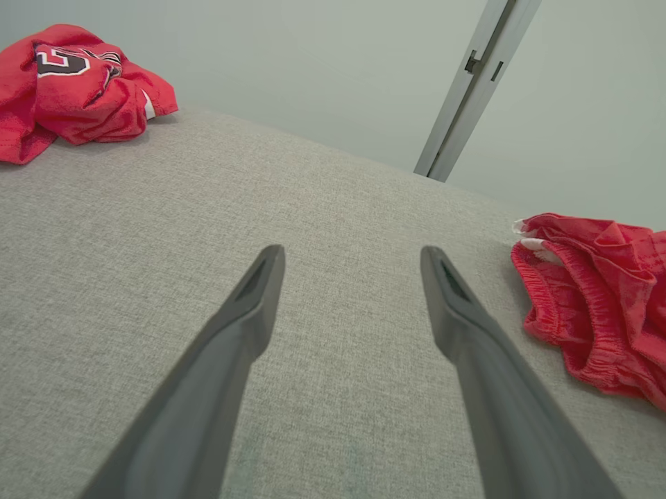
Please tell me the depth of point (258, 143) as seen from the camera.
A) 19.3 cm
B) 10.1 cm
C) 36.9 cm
C

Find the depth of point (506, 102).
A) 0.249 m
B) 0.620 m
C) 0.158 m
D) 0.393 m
B

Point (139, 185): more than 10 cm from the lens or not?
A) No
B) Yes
B

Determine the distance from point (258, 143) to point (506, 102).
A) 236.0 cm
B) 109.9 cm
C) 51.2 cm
C

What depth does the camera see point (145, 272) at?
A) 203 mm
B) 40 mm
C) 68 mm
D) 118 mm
A

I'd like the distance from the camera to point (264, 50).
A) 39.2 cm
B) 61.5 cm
B

